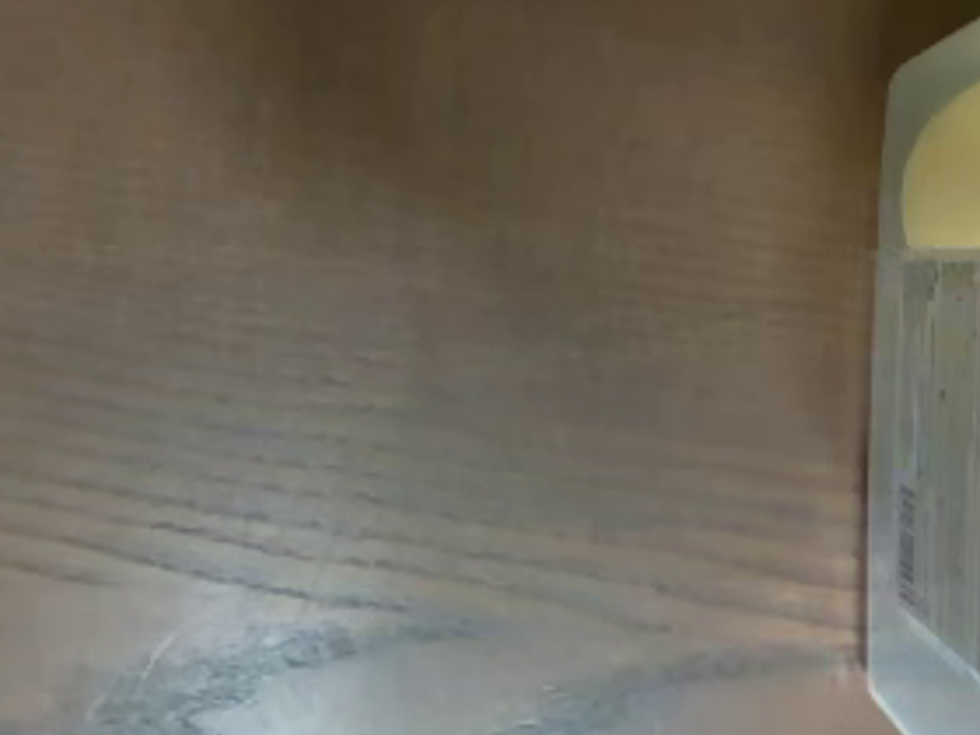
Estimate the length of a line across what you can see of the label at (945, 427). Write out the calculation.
Real span ≈ 8.3 cm
Endpoints: (938, 643), (951, 252)
Span in the image = √((951 − 938)² + (643 − 252)²) = 391 px
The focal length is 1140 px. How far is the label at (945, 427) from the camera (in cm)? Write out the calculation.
Distance = focal length × real span / span in the image = 1140 × 8.3 / 391 = 24.2 cm
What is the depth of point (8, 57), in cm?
26.1
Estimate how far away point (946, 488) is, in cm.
23.2
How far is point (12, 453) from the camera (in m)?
0.27
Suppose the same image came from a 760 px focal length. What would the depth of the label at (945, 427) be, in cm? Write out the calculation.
Distance = focal length × real span / span in the image = 760 × 8.3 / 391 = 16.1 cm
